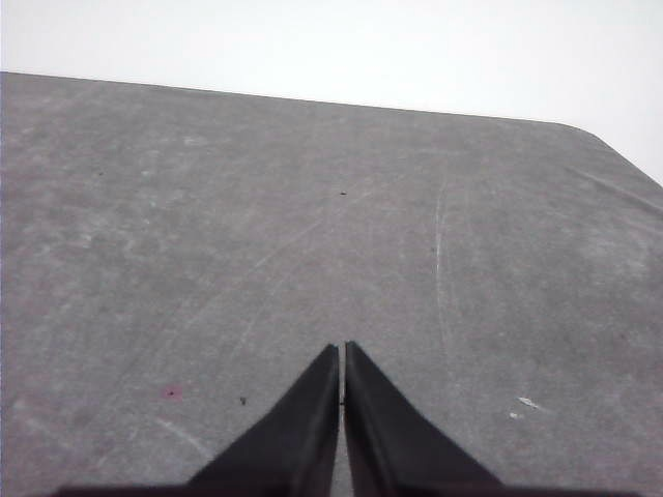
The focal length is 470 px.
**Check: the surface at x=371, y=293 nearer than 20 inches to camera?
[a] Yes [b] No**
a

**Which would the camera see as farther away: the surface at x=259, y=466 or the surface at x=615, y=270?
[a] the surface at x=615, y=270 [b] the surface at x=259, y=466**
a

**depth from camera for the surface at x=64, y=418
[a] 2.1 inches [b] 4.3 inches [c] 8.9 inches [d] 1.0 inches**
c

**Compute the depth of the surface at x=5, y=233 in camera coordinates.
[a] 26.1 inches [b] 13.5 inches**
b

